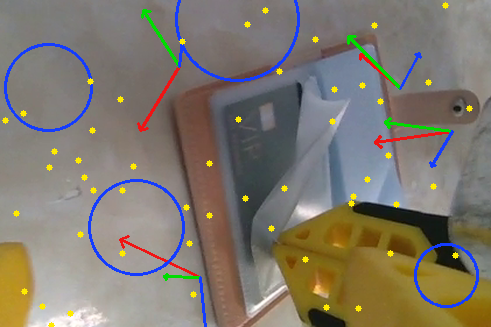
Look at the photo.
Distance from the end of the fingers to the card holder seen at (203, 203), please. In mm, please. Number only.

87

